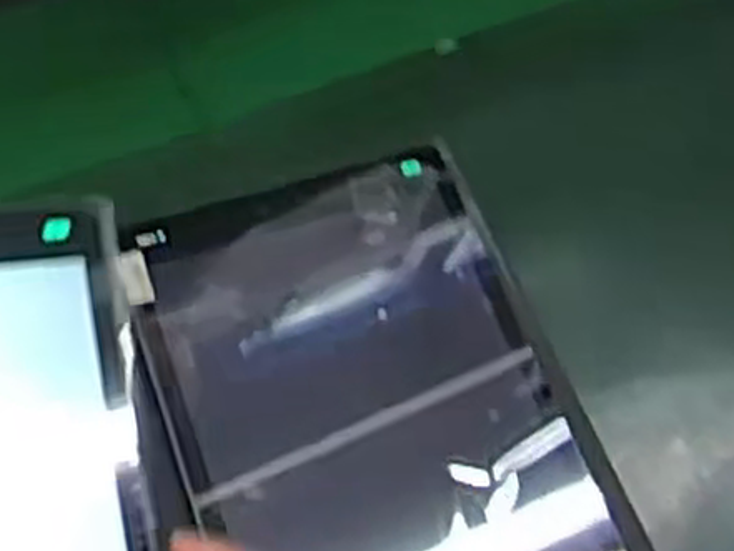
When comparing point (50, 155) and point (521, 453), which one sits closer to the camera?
point (521, 453)

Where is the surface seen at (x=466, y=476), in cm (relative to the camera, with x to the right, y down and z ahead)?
(4.0, 8.3, 53.7)

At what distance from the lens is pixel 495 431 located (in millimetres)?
541

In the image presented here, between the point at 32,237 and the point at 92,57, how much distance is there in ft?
0.916

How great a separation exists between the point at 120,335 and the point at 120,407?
0.028 m

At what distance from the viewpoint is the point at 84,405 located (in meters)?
0.430

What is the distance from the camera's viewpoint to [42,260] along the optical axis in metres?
0.441

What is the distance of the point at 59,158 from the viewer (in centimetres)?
69.6

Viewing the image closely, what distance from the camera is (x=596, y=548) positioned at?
20.53 inches

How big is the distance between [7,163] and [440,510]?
0.331 meters

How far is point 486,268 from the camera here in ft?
1.887

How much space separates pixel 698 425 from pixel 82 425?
294 mm

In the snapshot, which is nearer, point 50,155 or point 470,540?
point 470,540

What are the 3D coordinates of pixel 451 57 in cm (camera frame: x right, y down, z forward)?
(4.7, -12.1, 70.1)

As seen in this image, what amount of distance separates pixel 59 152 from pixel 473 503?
0.317 m

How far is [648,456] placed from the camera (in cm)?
59.0

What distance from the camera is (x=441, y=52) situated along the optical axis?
701mm

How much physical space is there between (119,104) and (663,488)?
0.348 meters

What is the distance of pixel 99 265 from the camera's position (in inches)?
17.72

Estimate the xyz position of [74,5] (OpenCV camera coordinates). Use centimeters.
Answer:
(-16.8, -15.5, 70.1)
